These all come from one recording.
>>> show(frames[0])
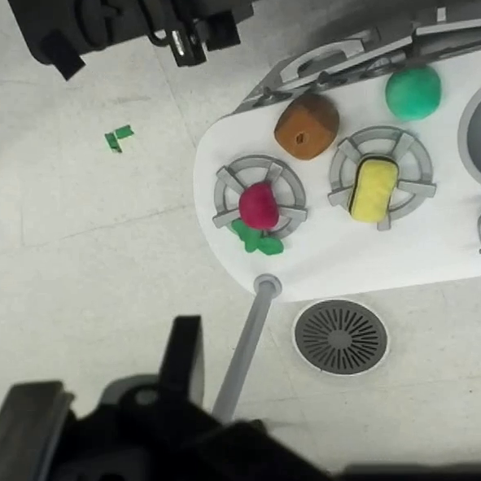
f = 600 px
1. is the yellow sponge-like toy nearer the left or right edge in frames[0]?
right
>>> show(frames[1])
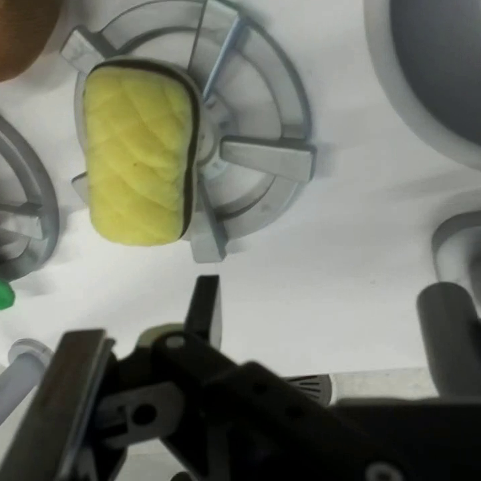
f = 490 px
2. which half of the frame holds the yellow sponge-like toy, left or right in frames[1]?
left
